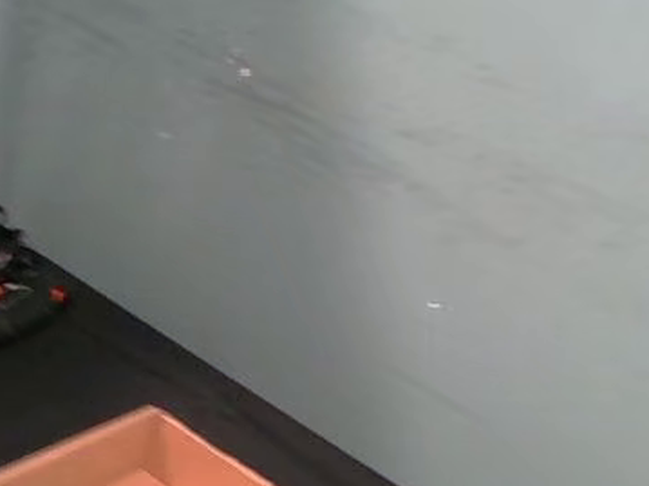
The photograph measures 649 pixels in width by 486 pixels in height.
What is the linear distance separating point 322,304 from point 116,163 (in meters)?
0.35

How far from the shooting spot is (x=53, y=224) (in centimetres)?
103.2

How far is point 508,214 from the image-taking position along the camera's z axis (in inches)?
27.69

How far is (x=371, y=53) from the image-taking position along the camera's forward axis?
763 mm

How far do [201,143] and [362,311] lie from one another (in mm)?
289

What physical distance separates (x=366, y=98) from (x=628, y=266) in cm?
32.0

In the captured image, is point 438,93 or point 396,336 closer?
point 438,93

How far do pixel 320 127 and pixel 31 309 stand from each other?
1.308 ft

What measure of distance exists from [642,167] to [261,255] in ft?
1.42

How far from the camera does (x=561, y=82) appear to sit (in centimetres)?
66.8

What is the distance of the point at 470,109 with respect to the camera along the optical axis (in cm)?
71.4

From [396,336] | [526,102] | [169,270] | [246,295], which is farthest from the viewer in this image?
[169,270]

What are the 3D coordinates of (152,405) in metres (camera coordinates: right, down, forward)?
(-0.115, 0.109, 0.478)

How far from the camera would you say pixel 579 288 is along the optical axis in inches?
26.62

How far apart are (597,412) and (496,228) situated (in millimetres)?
208

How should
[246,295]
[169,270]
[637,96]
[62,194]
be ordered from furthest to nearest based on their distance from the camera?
1. [62,194]
2. [169,270]
3. [246,295]
4. [637,96]

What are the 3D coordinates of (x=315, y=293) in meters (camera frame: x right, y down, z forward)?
(-0.010, 0.059, 0.824)

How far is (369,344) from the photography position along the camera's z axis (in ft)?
2.61

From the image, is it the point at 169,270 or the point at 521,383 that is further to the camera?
the point at 169,270

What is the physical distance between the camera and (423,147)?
742mm

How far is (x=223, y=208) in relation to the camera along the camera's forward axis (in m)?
0.88

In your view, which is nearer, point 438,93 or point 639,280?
point 639,280

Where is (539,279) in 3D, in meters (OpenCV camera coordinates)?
(0.214, 0.036, 0.695)
